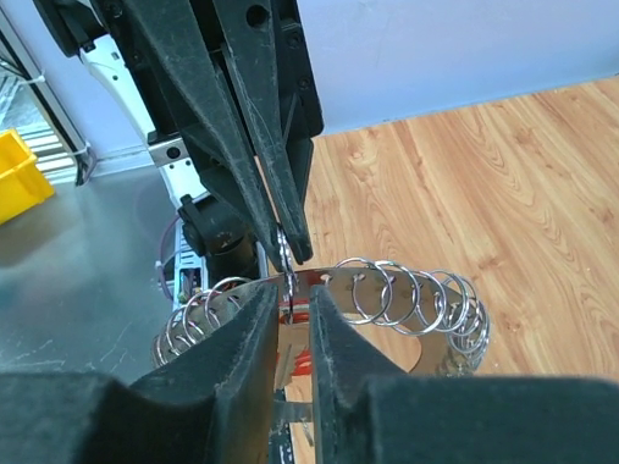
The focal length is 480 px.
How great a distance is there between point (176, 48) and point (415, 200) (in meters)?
0.577

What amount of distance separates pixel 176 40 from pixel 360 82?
71.5 cm

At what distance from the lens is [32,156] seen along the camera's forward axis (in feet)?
2.450

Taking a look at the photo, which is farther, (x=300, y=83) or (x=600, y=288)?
(x=600, y=288)

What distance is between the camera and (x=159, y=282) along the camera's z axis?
656 mm

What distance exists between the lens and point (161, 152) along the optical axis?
0.211m

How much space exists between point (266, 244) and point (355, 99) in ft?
2.439

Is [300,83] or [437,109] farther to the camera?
[437,109]

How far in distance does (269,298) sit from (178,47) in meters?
0.088

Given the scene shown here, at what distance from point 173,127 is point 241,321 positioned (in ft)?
0.419

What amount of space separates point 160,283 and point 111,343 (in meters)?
0.099

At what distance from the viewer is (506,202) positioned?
0.673 metres

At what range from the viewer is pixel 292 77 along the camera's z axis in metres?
0.189

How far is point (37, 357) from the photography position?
0.603 m

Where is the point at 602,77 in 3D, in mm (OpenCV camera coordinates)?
(558, -294, 891)

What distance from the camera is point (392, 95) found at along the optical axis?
85.6 cm

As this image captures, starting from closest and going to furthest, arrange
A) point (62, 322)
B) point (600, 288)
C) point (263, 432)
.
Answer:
point (263, 432) < point (600, 288) < point (62, 322)

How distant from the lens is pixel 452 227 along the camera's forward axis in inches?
25.81

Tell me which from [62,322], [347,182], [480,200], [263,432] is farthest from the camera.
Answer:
[347,182]

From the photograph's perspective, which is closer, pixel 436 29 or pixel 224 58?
pixel 224 58

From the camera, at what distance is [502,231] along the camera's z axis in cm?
64.0

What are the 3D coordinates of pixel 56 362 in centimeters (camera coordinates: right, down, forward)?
(-31.8, 16.4, 59.5)

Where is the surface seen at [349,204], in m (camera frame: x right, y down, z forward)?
(0.060, -0.041, 0.707)
